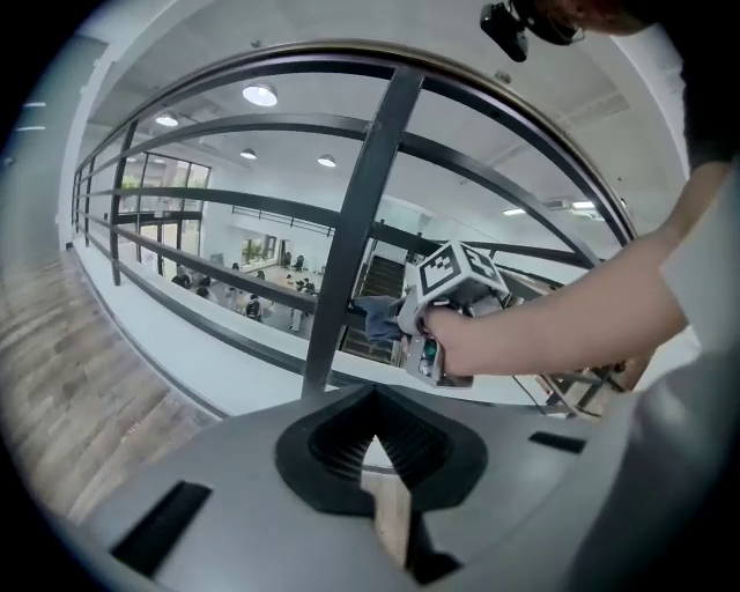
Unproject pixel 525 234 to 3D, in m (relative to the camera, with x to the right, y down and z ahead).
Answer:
(5.641, -2.301, 5.041)

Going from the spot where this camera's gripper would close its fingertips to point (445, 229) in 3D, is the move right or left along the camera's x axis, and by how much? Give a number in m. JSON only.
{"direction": "right", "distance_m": 2.890}

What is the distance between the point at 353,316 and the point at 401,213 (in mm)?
7902

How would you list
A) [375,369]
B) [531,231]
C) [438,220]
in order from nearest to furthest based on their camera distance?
[375,369] < [531,231] < [438,220]

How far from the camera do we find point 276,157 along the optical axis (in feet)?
16.25

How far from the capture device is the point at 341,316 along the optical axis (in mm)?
345

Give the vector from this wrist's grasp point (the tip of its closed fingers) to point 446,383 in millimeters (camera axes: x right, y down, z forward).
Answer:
(74, 44, 64)

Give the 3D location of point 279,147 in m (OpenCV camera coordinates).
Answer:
(-3.366, -5.345, 4.665)

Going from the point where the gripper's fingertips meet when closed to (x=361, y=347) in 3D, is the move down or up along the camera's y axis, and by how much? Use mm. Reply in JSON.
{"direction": "down", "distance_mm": 1212}

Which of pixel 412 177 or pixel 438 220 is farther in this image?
pixel 438 220

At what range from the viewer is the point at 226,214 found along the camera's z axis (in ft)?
18.45

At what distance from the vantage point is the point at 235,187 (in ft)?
17.82

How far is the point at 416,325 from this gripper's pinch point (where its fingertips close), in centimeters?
9.1

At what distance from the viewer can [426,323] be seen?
190 mm

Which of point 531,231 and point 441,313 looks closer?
point 441,313

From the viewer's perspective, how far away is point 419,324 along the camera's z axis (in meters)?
0.19

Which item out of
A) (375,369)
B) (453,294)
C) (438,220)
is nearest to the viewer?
(453,294)

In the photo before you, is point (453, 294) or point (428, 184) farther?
point (428, 184)

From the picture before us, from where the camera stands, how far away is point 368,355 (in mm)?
4105

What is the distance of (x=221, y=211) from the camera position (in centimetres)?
532.8

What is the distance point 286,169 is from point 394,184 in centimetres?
408.0

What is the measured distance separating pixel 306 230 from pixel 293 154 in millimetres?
2902

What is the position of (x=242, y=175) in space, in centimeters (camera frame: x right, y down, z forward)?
(-536.3, -497.0, 528.3)

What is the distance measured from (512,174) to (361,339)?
231.54 inches

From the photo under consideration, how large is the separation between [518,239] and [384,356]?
656.6 cm

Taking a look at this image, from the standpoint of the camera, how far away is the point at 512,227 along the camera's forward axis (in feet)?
17.88

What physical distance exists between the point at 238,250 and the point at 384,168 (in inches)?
384.42
